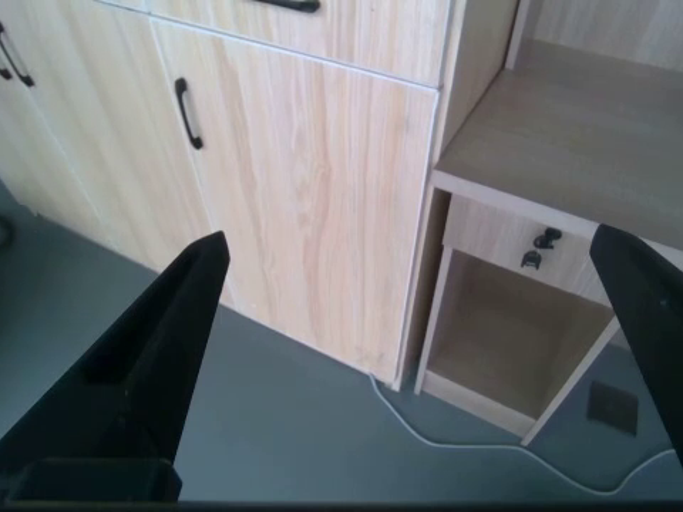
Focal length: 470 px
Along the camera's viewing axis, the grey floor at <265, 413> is 106.6cm out.
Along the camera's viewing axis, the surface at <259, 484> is 97.3cm out.
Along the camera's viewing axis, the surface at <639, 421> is 100.9cm out.
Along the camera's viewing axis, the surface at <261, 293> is 102.8cm out.
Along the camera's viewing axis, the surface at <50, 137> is 105.0cm out.
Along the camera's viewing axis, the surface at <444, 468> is 97.6cm out.
